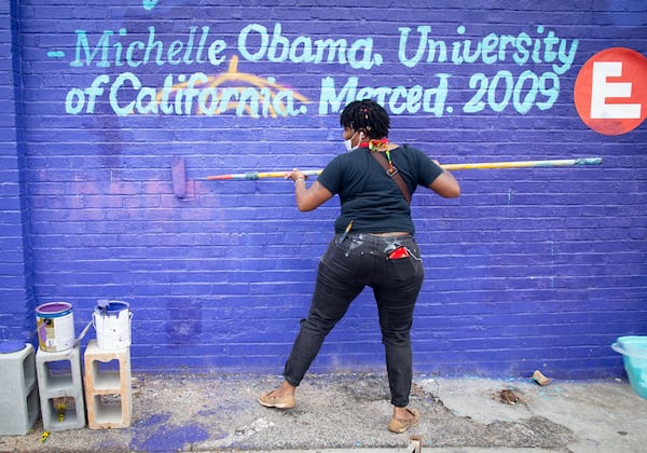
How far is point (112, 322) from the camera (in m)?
3.607
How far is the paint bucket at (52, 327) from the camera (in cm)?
352.3
